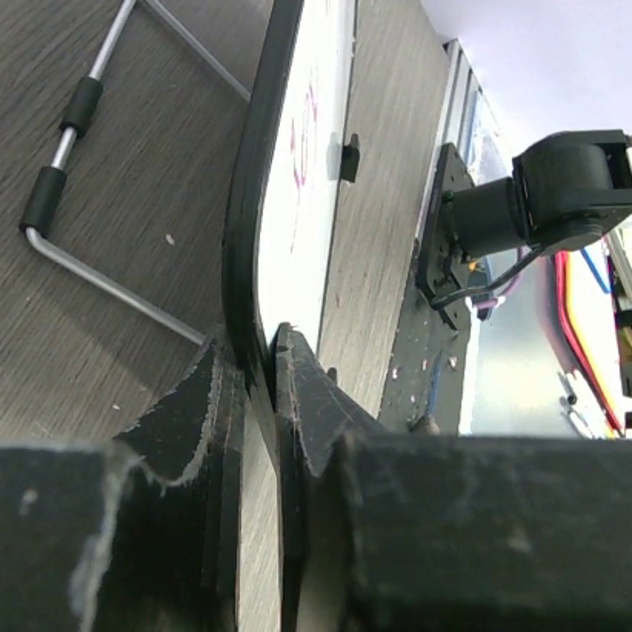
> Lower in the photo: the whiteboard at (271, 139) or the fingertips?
the fingertips
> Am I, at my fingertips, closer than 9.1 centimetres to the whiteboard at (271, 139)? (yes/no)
yes
